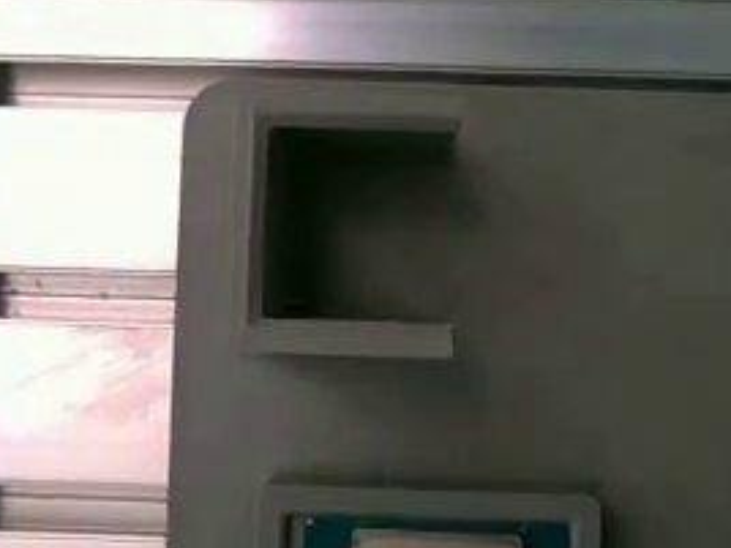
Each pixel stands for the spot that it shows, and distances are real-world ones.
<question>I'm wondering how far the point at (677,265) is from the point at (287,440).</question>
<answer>Roughly 3.0in.</answer>
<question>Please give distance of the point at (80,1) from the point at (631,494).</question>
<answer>They're about 5.4in apart.</answer>
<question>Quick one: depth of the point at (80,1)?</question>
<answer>Somewhere near 8.0in.</answer>
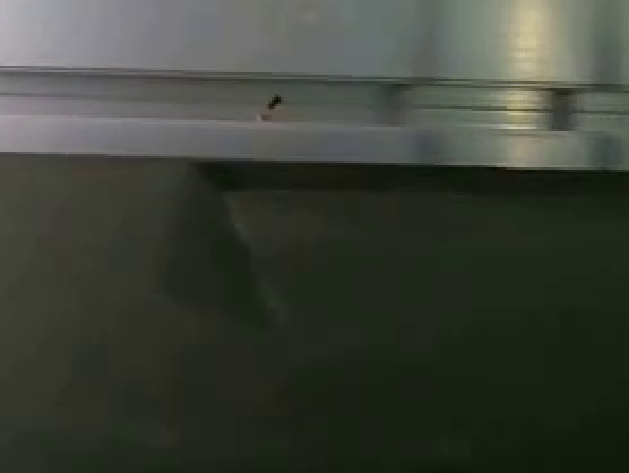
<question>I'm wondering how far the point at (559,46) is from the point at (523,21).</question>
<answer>Roughly 0.4in.</answer>
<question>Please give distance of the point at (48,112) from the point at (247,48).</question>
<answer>They're about 1.8in apart.</answer>
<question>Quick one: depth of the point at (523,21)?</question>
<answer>Somewhere near 7.7in.</answer>
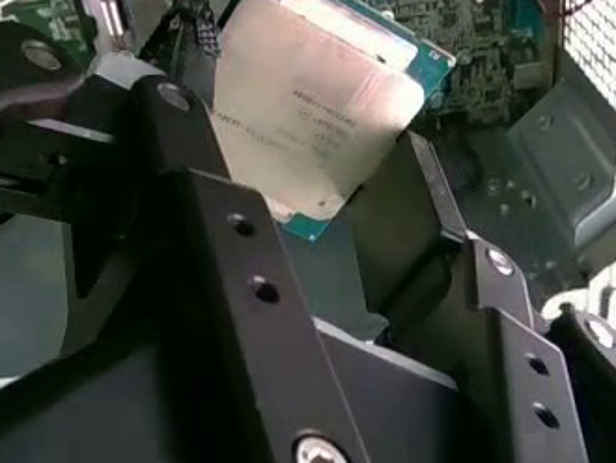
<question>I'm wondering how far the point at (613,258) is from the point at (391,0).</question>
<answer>Roughly 6.3in.</answer>
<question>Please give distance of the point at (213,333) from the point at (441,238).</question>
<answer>They're about 2.5in apart.</answer>
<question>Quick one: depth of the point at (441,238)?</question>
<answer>Somewhere near 5.0in.</answer>
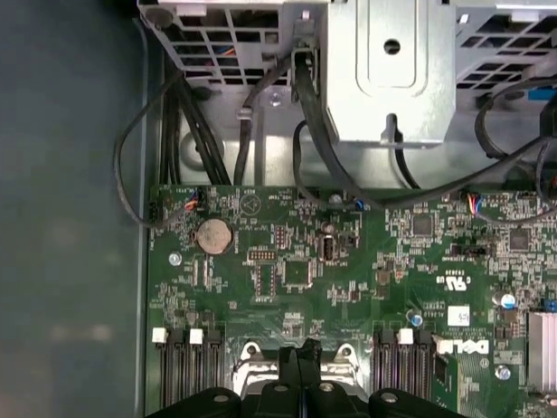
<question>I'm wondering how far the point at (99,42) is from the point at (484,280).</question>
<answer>Roughly 9.4in.</answer>
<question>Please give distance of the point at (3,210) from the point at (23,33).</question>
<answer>They're about 2.2in apart.</answer>
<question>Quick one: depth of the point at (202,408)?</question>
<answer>Somewhere near 3.7in.</answer>
